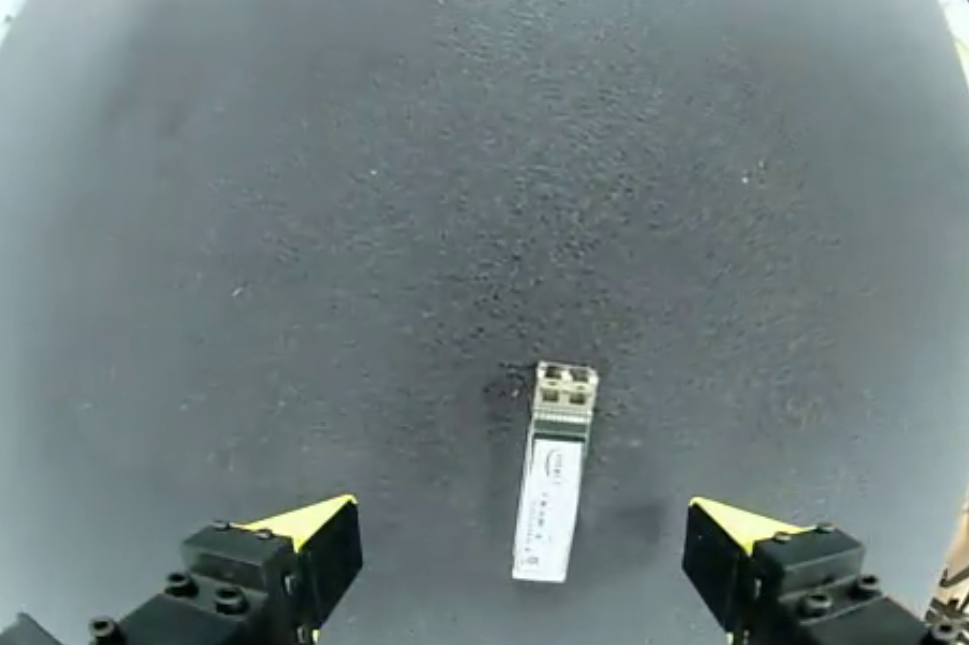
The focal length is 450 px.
I'm about to grab the optical module seen at (547,498). How wide is it?
0.5 inches
Range to the optical module seen at (547,498)?
3.8 inches
